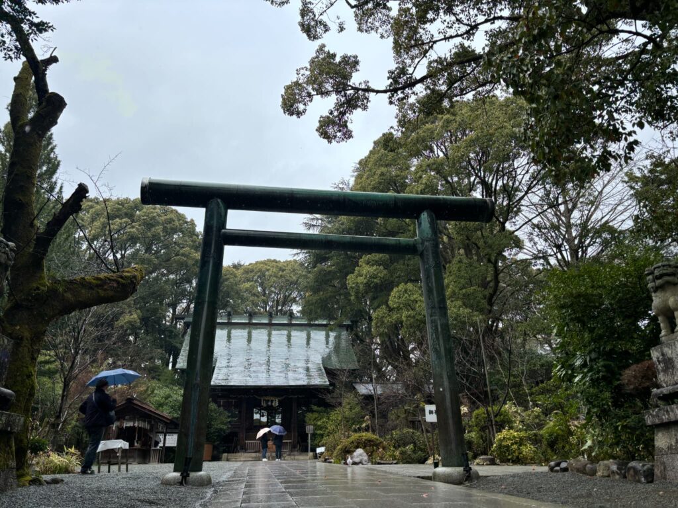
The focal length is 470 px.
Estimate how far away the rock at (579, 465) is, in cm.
575.4
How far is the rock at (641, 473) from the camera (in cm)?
448.0
